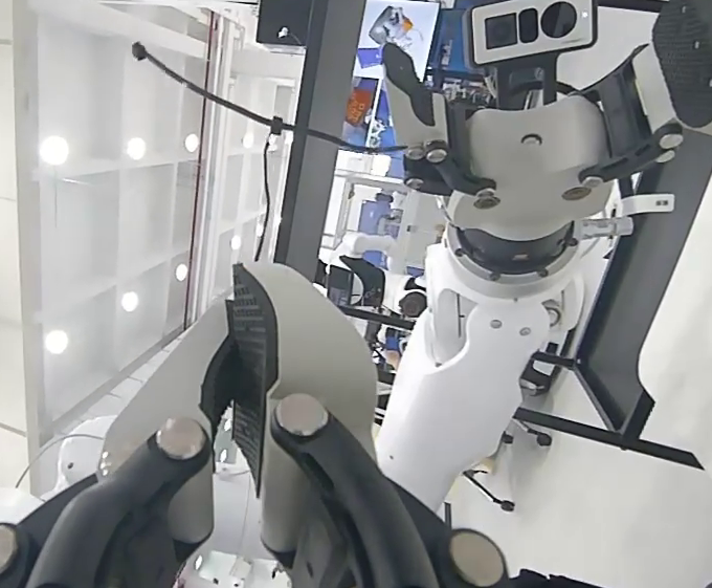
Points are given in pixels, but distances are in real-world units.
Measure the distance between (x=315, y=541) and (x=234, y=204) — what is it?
574.1 cm

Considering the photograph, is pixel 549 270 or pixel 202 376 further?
pixel 549 270

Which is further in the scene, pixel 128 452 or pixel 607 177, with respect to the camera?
pixel 607 177

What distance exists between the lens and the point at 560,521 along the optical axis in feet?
6.794

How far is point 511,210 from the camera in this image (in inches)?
10.99

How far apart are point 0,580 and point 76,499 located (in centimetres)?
1.3

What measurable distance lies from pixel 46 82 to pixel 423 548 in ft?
11.543

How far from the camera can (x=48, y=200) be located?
2991 mm

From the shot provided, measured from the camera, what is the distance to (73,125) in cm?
304.2

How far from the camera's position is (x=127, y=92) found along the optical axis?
3.497 meters

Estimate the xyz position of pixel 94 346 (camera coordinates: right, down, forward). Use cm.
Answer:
(-218.4, 48.6, 390.4)

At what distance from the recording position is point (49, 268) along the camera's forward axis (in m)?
3.166

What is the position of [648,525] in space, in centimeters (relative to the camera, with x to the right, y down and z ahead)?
(77.2, 62.1, 149.9)

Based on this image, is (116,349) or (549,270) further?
(116,349)

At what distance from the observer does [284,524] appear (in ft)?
0.299

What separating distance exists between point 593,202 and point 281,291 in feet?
0.683

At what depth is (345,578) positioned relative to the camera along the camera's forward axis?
7.4 cm

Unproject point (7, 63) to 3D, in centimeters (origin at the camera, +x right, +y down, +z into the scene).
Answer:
(-175.6, -116.2, 217.5)

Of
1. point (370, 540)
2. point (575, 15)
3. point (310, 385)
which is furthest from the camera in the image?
point (575, 15)

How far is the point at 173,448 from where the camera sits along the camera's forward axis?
3.03 inches

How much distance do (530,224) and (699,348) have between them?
0.253 meters

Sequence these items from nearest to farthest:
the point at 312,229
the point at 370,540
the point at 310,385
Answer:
the point at 370,540 < the point at 310,385 < the point at 312,229

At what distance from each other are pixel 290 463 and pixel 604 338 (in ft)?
3.991
